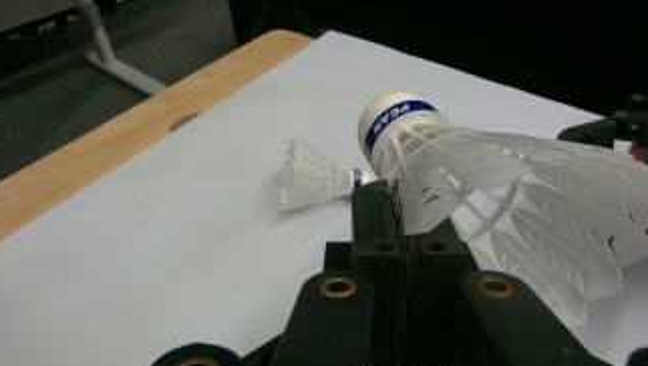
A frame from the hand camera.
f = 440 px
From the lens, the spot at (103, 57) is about 171.8cm away.
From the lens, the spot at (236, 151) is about 43.4cm away.
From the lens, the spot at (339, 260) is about 9.1cm away.
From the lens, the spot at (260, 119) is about 47.3cm away.
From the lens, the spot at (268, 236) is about 35.5cm away.
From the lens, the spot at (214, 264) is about 33.6cm away.
